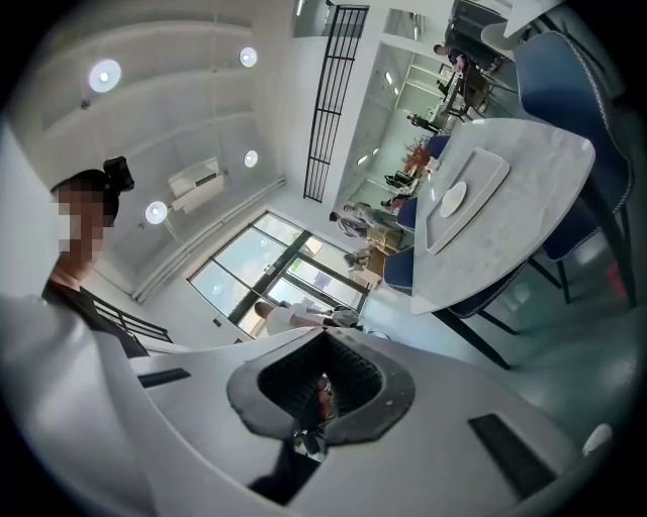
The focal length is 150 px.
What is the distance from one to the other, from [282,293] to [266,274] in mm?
678

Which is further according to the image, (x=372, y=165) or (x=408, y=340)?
(x=372, y=165)

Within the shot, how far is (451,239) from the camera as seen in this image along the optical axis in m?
0.415

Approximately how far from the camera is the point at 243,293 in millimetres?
3472

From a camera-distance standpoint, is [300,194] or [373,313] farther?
[300,194]

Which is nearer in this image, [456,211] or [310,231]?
[456,211]

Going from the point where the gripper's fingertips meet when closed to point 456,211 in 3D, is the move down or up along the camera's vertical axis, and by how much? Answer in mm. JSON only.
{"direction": "up", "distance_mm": 193}

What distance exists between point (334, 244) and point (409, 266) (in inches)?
159.59

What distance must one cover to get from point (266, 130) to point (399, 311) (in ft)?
20.320

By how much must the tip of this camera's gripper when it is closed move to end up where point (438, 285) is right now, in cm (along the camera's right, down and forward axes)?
(33.6, 3.9, 27.8)

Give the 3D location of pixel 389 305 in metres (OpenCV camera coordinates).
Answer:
(1.363, 1.102, 3.033)

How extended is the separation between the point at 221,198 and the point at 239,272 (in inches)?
97.69

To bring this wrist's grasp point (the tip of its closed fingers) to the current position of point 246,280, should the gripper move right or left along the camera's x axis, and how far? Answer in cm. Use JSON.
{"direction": "left", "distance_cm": 204.5}

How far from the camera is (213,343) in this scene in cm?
256.3

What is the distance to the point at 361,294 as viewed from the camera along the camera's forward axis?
4009 millimetres

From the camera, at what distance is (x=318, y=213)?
501.1 cm

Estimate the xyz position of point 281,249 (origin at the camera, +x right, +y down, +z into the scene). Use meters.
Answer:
(-1.277, -0.113, 4.338)

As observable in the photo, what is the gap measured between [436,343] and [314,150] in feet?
17.081

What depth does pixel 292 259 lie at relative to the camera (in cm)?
423.8

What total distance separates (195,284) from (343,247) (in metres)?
4.278

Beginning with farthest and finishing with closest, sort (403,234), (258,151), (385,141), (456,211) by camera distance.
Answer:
(385,141) > (258,151) > (403,234) > (456,211)

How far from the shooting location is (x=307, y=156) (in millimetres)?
4273

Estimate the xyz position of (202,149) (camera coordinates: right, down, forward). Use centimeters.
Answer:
(-326.2, -276.2, 294.3)

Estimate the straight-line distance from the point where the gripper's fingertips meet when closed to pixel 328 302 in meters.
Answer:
3.837

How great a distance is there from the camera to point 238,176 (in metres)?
4.295

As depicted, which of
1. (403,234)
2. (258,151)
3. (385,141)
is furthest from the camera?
(385,141)

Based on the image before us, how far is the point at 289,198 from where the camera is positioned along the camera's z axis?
521.0 centimetres
